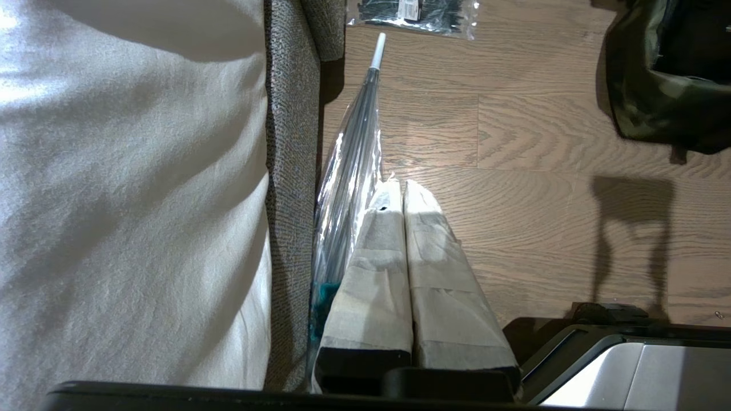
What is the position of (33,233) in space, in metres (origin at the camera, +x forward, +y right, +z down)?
(0.107, -0.096, 0.007)

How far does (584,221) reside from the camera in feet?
2.011

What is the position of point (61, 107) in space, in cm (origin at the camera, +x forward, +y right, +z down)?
(11.4, -9.4, -3.2)

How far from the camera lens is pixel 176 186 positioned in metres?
0.175

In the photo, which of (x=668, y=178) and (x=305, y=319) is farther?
(x=668, y=178)

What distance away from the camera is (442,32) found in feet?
2.133

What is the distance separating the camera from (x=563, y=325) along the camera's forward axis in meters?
0.601

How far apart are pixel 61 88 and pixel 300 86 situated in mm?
299

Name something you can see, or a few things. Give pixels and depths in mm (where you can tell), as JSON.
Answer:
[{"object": "sofa", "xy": [289, 171], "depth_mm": 362}, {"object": "clear plastic bag", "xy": [348, 171]}]

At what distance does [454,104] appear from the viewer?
0.640 metres

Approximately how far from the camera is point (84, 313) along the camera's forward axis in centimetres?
12.4

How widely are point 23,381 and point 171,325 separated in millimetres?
65

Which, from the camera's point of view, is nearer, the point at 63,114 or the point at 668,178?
the point at 63,114

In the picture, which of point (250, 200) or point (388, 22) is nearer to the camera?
point (250, 200)

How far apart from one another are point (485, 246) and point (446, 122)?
22.3cm

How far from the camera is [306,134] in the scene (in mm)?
442

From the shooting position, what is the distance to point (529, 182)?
0.622 m

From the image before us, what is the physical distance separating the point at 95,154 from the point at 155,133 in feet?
0.110
